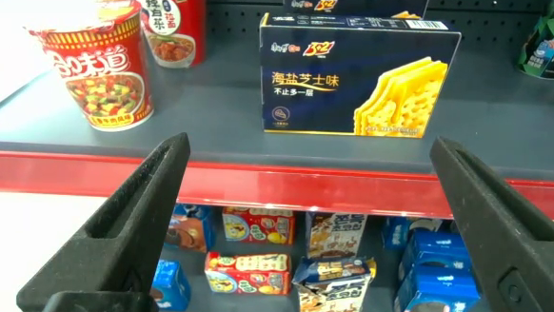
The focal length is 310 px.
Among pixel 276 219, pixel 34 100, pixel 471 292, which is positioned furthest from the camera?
pixel 276 219

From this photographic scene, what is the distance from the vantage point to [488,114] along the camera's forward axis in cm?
33.0

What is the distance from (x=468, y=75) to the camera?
0.396m

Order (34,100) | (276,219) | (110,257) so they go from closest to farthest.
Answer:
(110,257)
(34,100)
(276,219)

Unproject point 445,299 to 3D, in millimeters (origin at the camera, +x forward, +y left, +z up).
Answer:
(463, -259, -221)

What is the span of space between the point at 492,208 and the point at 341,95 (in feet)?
0.652

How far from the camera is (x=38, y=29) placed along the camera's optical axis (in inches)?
9.45

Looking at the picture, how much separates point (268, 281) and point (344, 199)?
0.348 metres

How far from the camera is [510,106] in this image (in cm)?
34.5

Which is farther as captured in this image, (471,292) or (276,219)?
(276,219)

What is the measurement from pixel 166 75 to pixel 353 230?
419 mm

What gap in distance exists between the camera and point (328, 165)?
269 mm

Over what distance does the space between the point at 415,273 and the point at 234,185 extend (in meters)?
0.384

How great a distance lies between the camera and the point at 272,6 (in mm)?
447

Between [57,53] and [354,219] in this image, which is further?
[354,219]

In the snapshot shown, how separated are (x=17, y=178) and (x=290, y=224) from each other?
44.3 centimetres

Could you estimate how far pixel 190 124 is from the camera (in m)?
0.315

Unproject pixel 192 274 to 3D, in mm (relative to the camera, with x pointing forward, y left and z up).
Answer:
(609, 166, -234)

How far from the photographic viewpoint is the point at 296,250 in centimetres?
64.5

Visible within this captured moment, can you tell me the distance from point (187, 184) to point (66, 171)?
4.66 inches

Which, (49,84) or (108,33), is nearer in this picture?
(108,33)

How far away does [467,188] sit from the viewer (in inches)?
3.98

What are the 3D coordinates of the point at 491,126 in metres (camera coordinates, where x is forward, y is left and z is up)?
(0.312, -0.221, 0.030)
